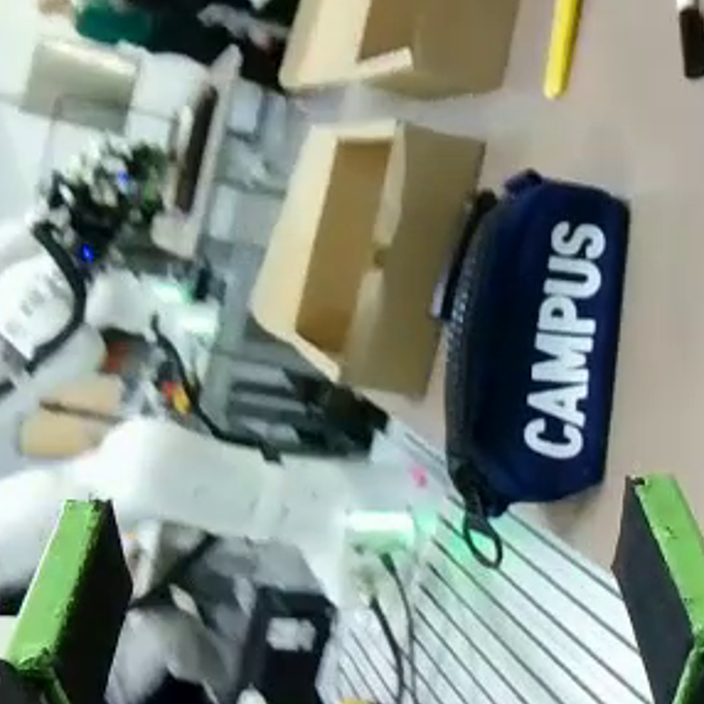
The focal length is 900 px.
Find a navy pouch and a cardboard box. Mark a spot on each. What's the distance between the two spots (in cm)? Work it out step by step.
Navy pouch: at (530, 286), depth ≈ 55.7 cm
Cardboard box: at (395, 163), depth ≈ 77.8 cm
Difference across the image ≈ 12.5 cm
Depth difference = 77.8 - 55.7 = 22.1 cm
Straight-line distance = sqrt(difference across the image^2 + depth difference^2) = sqrt(12.5^2 + 22.1^2) = 25.4 cm
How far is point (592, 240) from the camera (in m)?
0.56
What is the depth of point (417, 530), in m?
1.04
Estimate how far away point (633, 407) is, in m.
0.52
